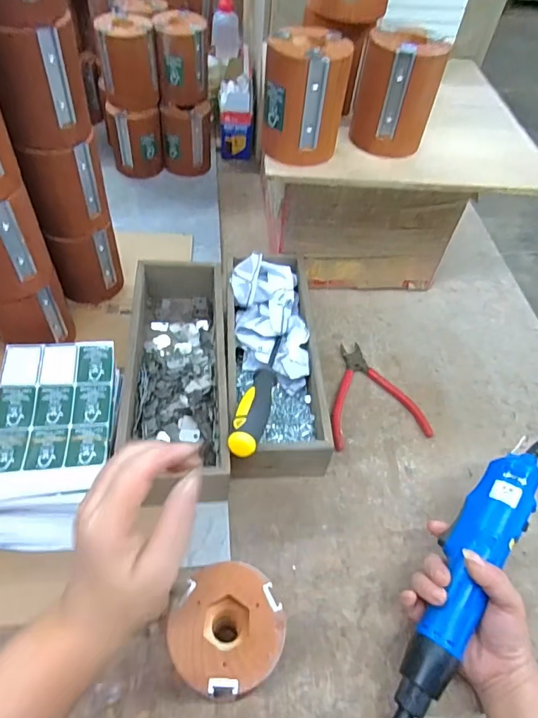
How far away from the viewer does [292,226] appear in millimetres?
583

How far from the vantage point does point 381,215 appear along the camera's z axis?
57.4cm

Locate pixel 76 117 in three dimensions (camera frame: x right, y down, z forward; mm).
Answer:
(-185, -232, 457)

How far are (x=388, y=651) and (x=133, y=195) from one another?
2.380 feet

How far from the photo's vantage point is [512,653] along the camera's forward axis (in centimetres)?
36.4

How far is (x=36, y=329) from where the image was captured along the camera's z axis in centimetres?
51.9

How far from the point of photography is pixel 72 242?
53.8 centimetres

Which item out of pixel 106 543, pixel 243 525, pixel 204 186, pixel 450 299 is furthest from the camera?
pixel 204 186

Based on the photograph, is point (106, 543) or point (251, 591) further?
point (251, 591)

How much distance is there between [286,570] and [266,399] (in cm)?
15.8

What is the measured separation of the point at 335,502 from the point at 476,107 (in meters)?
0.528

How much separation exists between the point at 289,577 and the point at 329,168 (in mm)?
403

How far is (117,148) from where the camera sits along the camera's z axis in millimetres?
750

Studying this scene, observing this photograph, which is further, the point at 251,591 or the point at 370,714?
the point at 370,714

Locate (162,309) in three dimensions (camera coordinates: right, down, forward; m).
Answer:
(-0.135, -0.063, 0.600)

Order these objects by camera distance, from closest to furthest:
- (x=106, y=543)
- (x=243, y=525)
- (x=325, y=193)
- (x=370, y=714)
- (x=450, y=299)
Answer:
(x=106, y=543), (x=370, y=714), (x=243, y=525), (x=325, y=193), (x=450, y=299)

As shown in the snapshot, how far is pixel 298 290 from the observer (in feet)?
1.988

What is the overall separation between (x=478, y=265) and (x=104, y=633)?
675mm

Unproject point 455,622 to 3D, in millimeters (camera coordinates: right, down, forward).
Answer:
(146, 206, 371)

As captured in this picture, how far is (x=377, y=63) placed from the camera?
45.3 cm

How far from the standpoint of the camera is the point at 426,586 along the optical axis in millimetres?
388

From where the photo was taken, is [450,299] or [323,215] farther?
[450,299]

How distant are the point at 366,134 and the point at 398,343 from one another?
25.5cm
